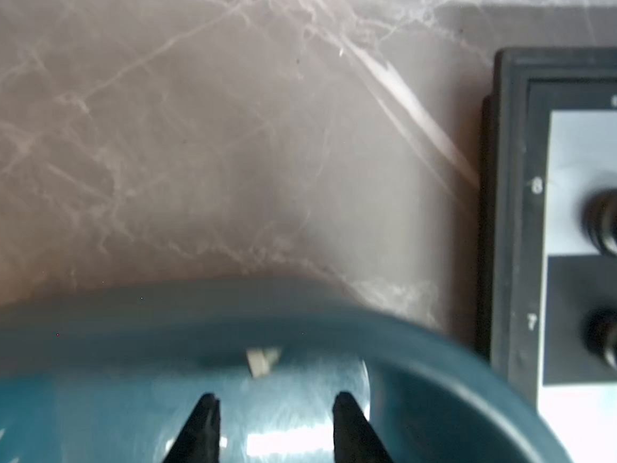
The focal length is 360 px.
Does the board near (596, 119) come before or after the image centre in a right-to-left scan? Before
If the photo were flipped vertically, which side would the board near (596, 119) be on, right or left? Right
